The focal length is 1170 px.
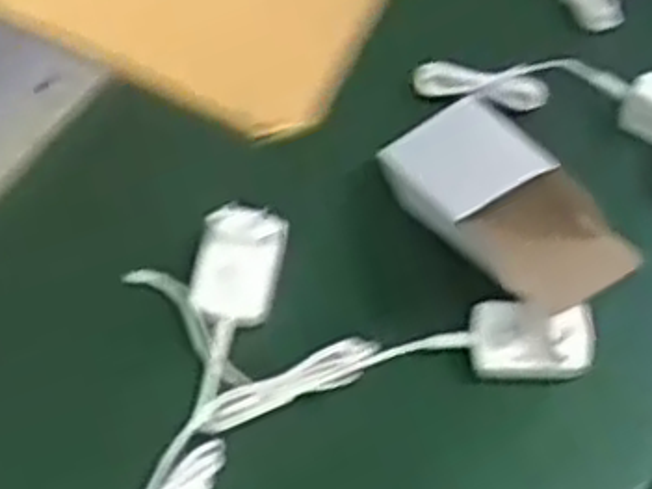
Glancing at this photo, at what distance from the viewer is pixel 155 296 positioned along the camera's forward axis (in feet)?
2.086

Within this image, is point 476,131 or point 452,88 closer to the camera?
point 476,131

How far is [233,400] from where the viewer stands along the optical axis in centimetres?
62.4

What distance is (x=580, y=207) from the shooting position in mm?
615

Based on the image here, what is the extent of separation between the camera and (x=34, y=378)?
0.614m

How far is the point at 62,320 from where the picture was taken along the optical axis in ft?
2.043

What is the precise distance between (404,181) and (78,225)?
17.2 centimetres

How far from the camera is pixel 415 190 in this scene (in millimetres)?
639

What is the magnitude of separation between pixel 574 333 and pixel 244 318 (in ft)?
0.580

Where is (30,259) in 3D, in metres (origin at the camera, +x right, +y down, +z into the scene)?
(-0.148, 0.008, 0.617)

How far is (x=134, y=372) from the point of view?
0.627 m

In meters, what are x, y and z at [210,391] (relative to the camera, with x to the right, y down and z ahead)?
(-0.060, 0.077, 0.628)

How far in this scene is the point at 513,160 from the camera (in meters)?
0.617

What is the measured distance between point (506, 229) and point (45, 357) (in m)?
0.246

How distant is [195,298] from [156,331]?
0.088 feet

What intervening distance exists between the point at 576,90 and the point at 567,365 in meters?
0.200

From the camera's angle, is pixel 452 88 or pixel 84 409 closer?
pixel 84 409

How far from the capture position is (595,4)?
28.97 inches

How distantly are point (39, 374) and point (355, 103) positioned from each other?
9.23 inches

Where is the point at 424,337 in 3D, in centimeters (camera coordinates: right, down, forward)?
(5.4, 5.1, 63.4)
